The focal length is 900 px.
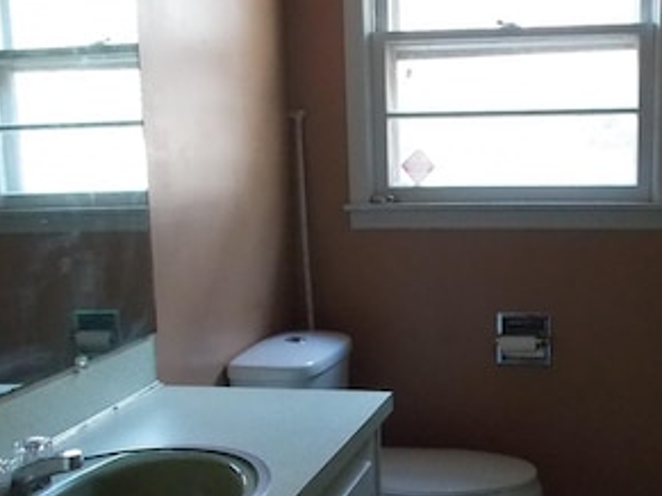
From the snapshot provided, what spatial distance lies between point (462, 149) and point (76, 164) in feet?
4.28

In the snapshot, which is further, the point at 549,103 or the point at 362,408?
the point at 549,103

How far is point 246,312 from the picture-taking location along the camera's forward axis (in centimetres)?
242

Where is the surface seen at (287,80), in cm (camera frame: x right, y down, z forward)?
(-12, -49, 274)

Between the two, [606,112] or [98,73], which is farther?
[606,112]

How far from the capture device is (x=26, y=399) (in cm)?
152

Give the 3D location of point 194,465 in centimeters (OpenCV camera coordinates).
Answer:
(-22, 35, 146)

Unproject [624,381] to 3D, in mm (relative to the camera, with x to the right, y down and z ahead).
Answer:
(865, 391, 2539)

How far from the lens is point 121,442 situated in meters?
1.56

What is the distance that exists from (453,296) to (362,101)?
638 mm

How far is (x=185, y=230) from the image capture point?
6.83 ft

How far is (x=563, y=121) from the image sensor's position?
2.57 metres

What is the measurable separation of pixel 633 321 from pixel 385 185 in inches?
33.1

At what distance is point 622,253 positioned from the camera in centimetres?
250

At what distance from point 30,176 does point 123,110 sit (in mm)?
305

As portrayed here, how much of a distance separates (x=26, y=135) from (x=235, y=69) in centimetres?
88

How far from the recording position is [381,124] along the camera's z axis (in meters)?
2.71

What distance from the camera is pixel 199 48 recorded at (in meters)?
2.17

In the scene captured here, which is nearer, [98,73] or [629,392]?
[98,73]

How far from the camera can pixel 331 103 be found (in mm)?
2719

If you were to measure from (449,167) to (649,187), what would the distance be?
59 cm
